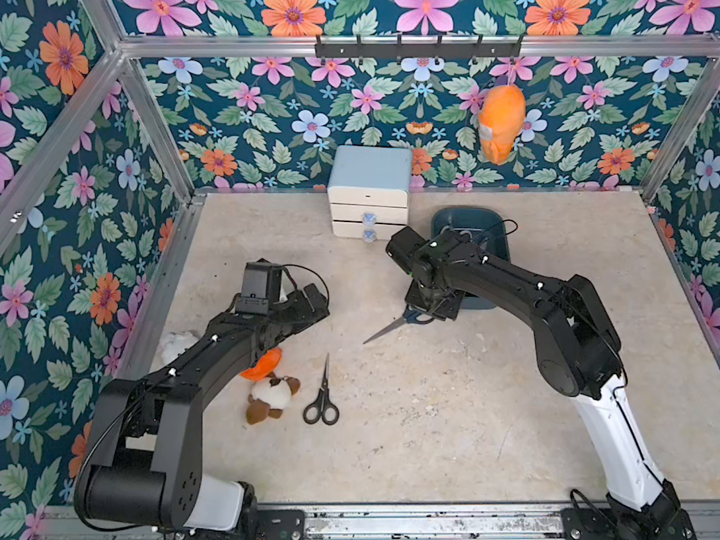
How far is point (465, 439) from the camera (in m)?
0.850
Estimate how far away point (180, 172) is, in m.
1.198
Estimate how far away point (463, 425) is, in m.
0.865
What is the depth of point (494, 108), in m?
0.987
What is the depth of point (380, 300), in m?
1.033
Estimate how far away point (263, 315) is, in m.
0.725
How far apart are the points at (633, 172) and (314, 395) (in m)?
0.949
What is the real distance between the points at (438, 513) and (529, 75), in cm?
85.5
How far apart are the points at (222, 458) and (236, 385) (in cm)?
12.4
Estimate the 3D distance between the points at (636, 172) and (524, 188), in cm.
28.3
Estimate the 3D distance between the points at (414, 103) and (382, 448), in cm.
70.9
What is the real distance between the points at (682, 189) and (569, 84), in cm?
38.3
